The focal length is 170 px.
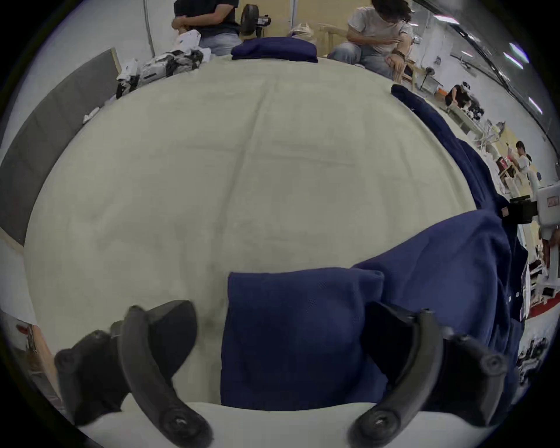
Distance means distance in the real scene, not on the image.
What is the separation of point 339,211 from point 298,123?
11.3 centimetres

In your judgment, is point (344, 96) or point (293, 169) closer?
point (293, 169)

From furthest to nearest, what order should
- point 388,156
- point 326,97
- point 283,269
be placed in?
1. point 326,97
2. point 388,156
3. point 283,269

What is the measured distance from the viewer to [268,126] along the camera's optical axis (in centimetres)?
15.4

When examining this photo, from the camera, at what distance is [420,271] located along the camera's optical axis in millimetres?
93

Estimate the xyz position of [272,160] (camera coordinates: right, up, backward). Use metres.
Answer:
(-0.006, 0.053, -0.131)

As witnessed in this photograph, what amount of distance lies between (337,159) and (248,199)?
8.7 centimetres

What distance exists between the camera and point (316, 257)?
0.099 meters

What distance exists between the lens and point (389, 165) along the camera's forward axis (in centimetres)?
13.9

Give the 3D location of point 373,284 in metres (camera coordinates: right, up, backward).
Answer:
(0.052, -0.033, -0.080)

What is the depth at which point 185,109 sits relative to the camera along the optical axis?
0.597 ft

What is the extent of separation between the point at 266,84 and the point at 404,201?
0.923ft

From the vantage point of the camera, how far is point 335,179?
0.125 m

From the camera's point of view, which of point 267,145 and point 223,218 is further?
point 267,145

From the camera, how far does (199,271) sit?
0.092m

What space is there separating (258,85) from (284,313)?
32.3cm

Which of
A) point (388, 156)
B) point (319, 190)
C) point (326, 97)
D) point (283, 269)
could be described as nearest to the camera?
point (283, 269)

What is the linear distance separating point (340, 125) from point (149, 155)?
0.221 m

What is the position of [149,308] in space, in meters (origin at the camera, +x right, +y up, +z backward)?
(-0.086, -0.056, -0.078)

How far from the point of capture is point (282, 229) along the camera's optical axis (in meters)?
0.106

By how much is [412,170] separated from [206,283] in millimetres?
221

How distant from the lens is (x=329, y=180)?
12.4cm
